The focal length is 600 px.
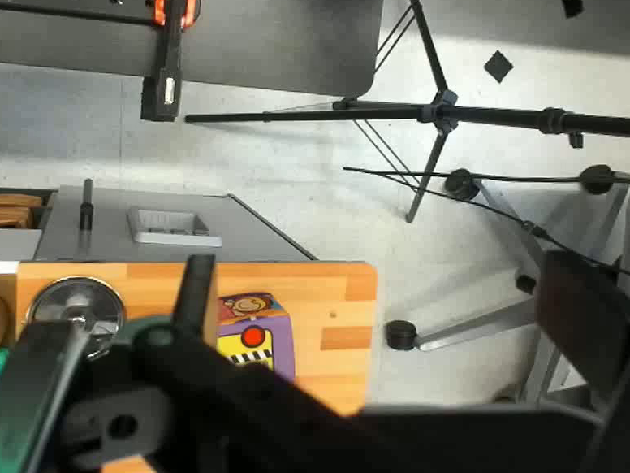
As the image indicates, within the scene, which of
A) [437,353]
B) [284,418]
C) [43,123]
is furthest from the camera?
[437,353]

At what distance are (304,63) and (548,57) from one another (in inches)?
36.75

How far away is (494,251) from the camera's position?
1437 mm

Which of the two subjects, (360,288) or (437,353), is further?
(437,353)

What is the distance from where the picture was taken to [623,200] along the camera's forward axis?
141.4 centimetres

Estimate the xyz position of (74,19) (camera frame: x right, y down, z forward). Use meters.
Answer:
(-0.224, -0.202, 0.538)

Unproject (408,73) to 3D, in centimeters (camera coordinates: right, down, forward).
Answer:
(19.6, -34.2, 124.9)

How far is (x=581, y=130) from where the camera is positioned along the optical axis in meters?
0.62

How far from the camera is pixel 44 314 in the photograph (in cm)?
59.4

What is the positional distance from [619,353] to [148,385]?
0.09m

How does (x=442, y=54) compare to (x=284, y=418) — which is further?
(x=442, y=54)

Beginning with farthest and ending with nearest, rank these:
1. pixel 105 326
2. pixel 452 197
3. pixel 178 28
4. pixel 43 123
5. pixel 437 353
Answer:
pixel 437 353, pixel 452 197, pixel 43 123, pixel 105 326, pixel 178 28

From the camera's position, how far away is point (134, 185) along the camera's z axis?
3.704 ft

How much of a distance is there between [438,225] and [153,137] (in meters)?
0.66

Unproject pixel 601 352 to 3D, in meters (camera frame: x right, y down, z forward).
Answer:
(0.062, 0.025, 0.133)

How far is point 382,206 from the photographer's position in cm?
131.3

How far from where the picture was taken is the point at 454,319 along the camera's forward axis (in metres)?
1.45

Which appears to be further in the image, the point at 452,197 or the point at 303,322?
the point at 452,197

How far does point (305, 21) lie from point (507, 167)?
918mm

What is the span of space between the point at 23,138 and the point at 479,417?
1.12 meters

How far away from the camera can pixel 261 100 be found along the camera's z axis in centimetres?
117.1

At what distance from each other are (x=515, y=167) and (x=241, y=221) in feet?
2.56

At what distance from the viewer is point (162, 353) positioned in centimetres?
11.0
